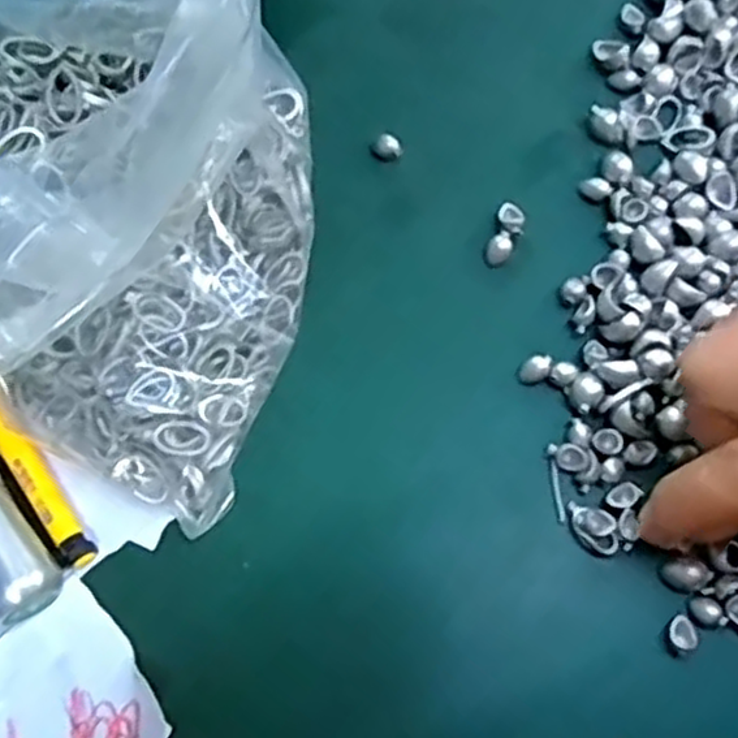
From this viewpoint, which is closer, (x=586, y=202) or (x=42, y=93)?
(x=42, y=93)

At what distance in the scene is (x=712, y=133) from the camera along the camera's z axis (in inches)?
11.34

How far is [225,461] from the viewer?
253 mm

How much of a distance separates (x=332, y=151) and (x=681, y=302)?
4.71 inches

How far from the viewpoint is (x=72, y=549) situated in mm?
239

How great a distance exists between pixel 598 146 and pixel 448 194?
2.11 inches

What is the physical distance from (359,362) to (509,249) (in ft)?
0.196

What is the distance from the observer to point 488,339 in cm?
26.9

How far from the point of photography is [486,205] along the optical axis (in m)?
0.284

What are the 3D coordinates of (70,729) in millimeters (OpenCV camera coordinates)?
(-79, 96, 228)

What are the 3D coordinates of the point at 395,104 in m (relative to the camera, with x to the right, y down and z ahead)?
(0.009, -0.087, 0.297)

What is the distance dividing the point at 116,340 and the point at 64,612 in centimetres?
7.7

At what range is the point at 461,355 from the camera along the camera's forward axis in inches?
10.55

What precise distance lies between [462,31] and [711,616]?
0.678ft

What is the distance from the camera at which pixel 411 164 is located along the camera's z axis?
28.9cm

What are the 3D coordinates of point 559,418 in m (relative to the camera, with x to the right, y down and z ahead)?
(0.057, 0.015, 0.263)

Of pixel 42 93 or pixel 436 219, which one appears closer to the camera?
pixel 42 93

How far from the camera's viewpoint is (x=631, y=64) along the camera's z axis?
0.980 ft

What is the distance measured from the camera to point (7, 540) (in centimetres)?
22.9

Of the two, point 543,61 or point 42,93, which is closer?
point 42,93
